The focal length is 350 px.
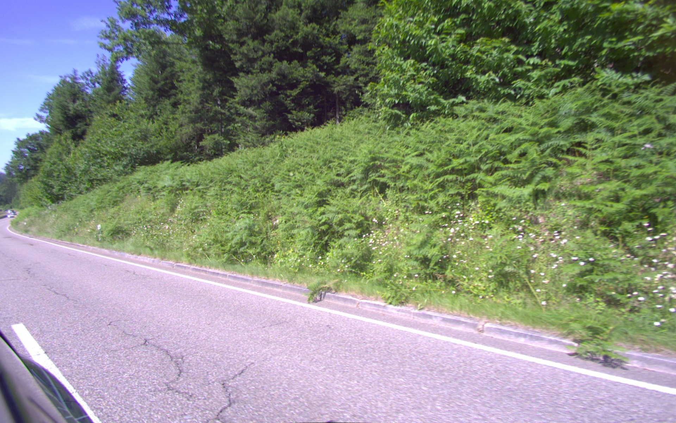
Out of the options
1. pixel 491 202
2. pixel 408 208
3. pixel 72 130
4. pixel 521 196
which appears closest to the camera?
pixel 521 196

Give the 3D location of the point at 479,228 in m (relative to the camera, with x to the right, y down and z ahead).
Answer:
(2.54, 0.31, 6.08)

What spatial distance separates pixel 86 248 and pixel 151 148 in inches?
401

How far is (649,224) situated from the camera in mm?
4671

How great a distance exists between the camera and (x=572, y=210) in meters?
5.47

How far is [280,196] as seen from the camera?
398 inches

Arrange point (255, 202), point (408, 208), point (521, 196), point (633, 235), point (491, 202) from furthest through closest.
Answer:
1. point (255, 202)
2. point (408, 208)
3. point (491, 202)
4. point (521, 196)
5. point (633, 235)

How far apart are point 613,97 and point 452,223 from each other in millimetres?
3141

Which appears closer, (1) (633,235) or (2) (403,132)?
(1) (633,235)

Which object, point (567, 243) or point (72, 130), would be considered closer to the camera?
point (567, 243)

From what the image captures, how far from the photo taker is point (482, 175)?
21.9 feet

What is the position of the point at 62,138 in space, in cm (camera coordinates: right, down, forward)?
(-3169, -815, 4119)

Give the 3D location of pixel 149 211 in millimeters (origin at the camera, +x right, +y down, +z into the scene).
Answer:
(-7823, 38, 15020)

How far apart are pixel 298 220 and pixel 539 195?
4.97 m

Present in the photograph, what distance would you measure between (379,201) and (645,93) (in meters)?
5.09

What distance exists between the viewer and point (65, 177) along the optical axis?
1480 inches

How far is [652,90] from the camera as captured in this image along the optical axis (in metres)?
5.87

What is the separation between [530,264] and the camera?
16.3 ft

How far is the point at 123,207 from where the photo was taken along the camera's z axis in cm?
1960

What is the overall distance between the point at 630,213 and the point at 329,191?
5419 mm

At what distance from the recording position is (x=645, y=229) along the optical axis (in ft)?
15.1

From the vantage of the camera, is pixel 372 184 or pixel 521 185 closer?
pixel 521 185

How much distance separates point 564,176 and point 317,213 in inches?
190
